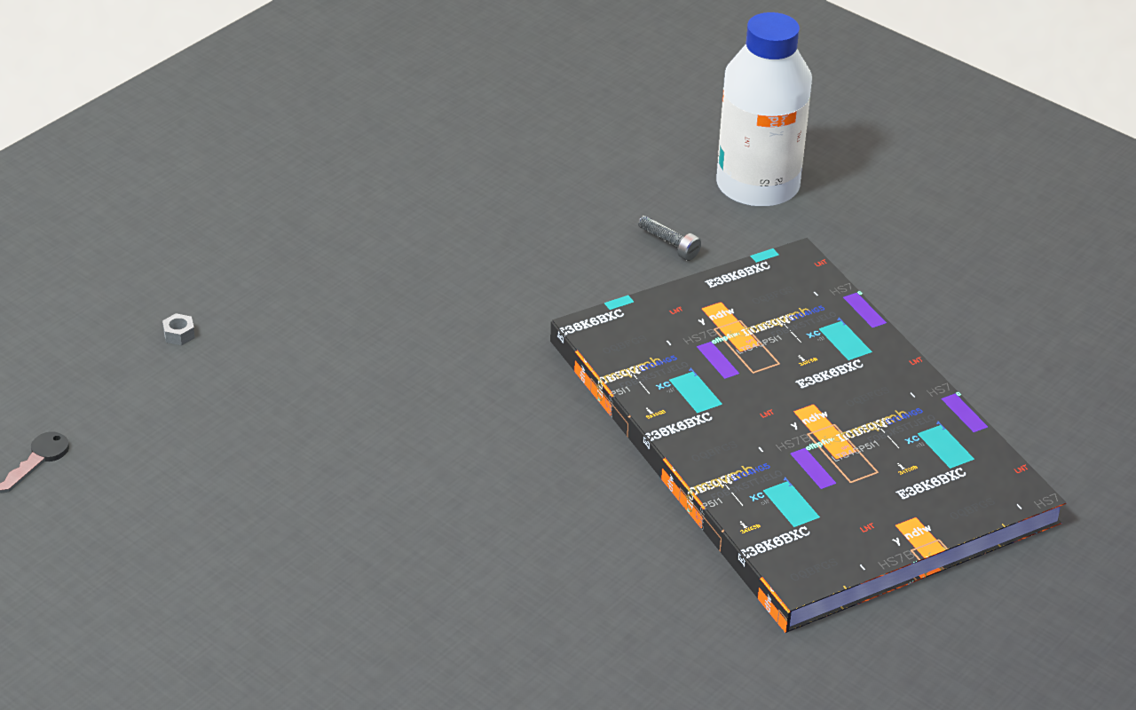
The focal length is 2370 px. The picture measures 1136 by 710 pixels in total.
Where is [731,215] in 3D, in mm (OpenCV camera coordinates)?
(98, -84, 1422)

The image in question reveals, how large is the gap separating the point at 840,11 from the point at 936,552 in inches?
20.71

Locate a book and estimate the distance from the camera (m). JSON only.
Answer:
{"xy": [803, 431], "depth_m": 1.254}

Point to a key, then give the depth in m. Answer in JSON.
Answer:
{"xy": [38, 456], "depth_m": 1.242}

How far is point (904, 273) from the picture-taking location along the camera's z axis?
4.538 feet

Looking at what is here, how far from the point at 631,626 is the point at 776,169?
0.359 m

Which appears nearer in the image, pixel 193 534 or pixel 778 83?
pixel 193 534

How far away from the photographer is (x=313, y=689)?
3.707ft

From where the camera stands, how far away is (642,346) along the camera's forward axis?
1.303 meters

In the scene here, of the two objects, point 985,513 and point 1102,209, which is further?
point 1102,209

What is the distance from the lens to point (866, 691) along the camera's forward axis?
1138 mm

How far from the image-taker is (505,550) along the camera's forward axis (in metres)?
1.203

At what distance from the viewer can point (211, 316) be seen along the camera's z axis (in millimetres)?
1337

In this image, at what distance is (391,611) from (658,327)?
0.246 m

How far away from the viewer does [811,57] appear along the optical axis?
5.098 feet

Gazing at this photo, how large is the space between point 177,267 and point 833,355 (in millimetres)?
381

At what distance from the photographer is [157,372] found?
130.0cm

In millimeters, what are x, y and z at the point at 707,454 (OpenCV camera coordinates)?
(73, 52, 1239)

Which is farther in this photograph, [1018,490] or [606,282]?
[606,282]
